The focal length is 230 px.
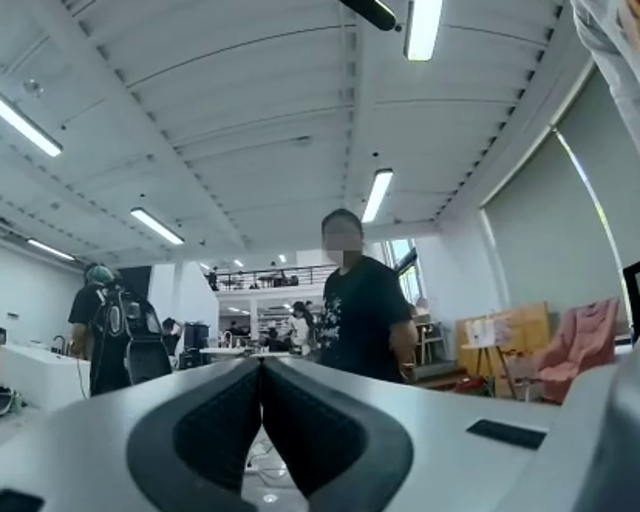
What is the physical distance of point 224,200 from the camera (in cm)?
309.6

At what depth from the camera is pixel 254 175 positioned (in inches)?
106.87

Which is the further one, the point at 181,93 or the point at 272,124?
the point at 272,124

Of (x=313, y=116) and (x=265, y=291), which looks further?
(x=265, y=291)

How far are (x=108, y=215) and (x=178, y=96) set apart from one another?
275.8 cm

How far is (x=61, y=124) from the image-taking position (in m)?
1.185

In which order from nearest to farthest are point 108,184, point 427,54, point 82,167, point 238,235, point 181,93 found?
point 427,54 < point 181,93 < point 82,167 < point 108,184 < point 238,235

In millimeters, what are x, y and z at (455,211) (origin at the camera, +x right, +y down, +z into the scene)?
(2422, -757, 4040)

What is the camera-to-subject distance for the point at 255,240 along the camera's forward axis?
178.68 inches

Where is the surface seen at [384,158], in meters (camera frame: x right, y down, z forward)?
(0.815, -1.167, 2.774)

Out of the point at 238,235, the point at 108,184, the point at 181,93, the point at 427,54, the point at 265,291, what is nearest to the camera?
the point at 427,54

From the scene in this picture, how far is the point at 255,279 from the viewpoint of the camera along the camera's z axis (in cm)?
542.7

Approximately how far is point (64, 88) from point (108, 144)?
0.771 metres

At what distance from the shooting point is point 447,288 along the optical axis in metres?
4.666

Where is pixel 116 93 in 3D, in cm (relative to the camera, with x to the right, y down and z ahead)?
(-150.1, -129.3, 112.8)

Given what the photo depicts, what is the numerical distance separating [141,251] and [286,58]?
15.269ft

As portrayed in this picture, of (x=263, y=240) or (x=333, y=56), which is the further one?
(x=263, y=240)

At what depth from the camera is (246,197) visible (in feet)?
10.230

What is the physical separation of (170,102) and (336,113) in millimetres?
1520

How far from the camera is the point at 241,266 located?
536.9 centimetres

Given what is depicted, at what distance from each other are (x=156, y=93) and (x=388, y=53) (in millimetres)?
1929

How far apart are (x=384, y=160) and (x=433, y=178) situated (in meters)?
1.024

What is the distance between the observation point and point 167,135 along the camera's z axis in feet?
5.954
